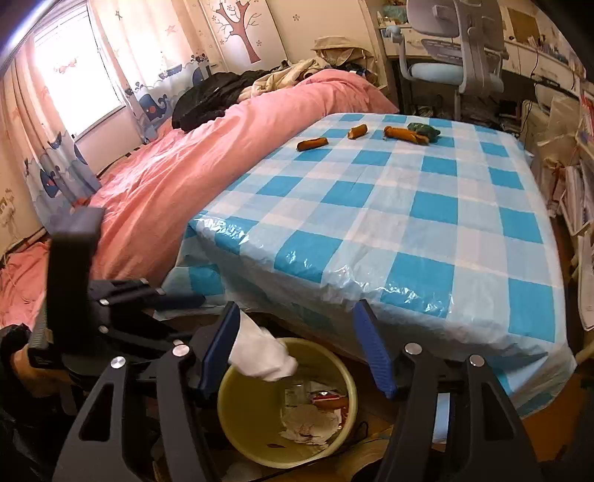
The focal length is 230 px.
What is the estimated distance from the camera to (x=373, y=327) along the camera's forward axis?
0.309 ft

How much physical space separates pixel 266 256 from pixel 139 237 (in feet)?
0.814

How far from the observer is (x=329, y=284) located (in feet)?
0.668

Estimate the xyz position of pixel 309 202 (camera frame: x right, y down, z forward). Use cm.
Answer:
(1.7, -6.2, 29.8)

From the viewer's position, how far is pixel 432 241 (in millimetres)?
197

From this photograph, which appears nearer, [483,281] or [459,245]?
[483,281]

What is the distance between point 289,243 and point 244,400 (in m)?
0.328

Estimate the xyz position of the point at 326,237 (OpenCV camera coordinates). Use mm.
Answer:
(31, -12, 241)

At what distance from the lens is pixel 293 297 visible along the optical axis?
260 millimetres

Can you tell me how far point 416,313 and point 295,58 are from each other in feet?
5.572

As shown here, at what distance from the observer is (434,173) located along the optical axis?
0.274m

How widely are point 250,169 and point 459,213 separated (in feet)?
1.218

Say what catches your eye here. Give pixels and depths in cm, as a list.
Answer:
- yellow waste bin (286, 402): 43.0 cm
- counter (427, 208): 23.2 cm

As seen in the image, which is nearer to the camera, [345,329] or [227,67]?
[345,329]

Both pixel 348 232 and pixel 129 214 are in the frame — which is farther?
pixel 129 214

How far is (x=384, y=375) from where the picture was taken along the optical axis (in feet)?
0.237

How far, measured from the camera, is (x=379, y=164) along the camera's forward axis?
0.327 m

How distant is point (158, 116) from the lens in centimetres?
119.2
